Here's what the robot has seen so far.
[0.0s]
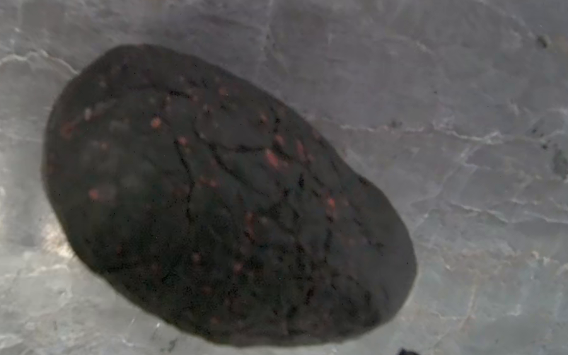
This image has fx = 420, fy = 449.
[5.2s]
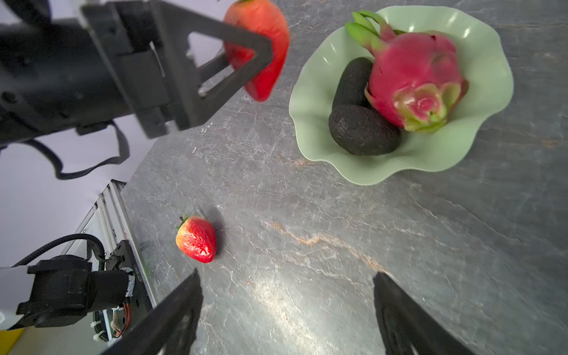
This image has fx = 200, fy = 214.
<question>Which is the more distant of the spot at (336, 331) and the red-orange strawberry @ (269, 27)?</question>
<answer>the spot at (336, 331)</answer>
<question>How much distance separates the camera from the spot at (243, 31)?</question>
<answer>about 0.138 metres</answer>
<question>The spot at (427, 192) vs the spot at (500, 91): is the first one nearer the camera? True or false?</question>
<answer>false</answer>
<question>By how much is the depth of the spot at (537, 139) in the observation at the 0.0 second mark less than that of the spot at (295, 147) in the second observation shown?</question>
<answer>0.175 metres</answer>
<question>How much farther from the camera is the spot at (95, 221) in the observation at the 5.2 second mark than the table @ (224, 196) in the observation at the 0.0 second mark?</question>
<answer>0.485 metres</answer>
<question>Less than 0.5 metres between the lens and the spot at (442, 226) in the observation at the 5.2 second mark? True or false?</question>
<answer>true</answer>
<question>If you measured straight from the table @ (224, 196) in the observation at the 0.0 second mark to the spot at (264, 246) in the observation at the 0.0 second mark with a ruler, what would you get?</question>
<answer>about 0.011 metres</answer>
